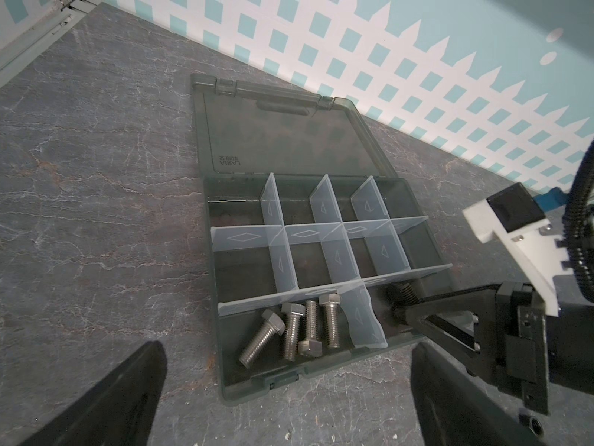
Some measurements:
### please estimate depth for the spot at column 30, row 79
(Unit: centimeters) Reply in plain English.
Seen from the camera, the spot at column 30, row 79 lies at a depth of 28 cm.

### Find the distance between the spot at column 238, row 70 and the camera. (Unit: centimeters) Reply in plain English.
Looking through the camera, the spot at column 238, row 70 is about 43 cm away.

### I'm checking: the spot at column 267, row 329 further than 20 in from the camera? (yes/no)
No.

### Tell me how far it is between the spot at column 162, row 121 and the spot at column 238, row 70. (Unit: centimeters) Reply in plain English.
Between the spot at column 162, row 121 and the spot at column 238, row 70, the distance is 18 cm.

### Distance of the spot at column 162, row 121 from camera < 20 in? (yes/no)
Yes.

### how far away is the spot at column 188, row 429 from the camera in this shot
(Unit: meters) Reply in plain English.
Along the camera's viewing axis, the spot at column 188, row 429 is 0.21 m out.

